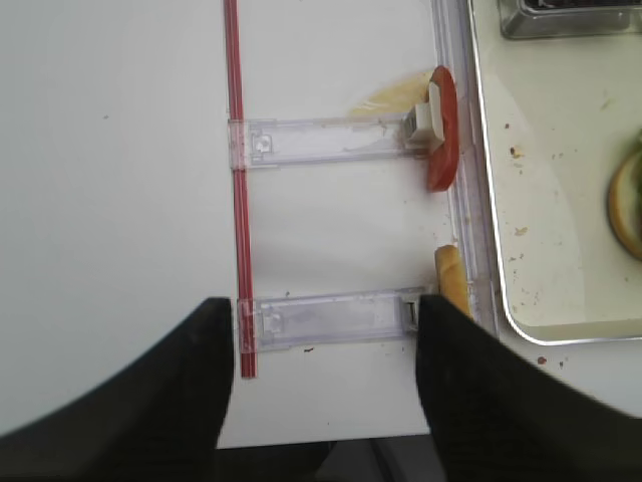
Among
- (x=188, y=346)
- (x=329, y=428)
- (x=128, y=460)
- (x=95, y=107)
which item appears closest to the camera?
(x=128, y=460)

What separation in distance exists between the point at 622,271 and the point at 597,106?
0.13 m

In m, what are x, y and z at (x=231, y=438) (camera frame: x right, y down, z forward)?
(-0.064, 0.156, 0.351)

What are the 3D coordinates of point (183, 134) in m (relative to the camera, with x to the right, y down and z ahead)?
(-0.107, -0.065, 0.380)

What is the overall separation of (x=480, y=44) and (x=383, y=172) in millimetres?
130

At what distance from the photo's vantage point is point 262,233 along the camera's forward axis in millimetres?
371

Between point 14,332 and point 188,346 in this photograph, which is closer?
point 188,346

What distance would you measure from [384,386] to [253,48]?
0.905 ft

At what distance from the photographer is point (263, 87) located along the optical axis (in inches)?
15.18

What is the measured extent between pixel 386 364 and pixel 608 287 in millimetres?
174

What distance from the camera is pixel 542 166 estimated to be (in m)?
0.38

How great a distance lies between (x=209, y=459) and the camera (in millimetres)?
101

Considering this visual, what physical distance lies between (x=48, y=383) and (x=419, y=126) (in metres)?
0.32

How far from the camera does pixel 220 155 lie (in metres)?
0.38

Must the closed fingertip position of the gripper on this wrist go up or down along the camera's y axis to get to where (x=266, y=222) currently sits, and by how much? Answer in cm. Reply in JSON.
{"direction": "up", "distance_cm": 2.4}

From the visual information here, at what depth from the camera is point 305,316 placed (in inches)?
14.29

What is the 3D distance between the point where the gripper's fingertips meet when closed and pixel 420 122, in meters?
0.25

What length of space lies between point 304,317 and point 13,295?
213mm

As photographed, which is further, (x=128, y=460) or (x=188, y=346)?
(x=188, y=346)

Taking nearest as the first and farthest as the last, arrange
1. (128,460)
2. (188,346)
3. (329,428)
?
1. (128,460)
2. (188,346)
3. (329,428)

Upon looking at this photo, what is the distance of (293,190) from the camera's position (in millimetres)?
375

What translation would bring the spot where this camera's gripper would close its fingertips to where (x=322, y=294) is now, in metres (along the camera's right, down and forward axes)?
(-0.001, 0.029, 0.244)

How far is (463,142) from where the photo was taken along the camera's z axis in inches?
14.90

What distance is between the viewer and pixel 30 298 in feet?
1.19

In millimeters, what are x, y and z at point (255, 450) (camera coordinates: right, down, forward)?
(-47, 165, 351)

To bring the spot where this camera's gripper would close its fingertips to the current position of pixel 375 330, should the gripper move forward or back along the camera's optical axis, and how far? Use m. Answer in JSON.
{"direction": "forward", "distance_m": 0.241}

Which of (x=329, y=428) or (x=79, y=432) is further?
(x=329, y=428)
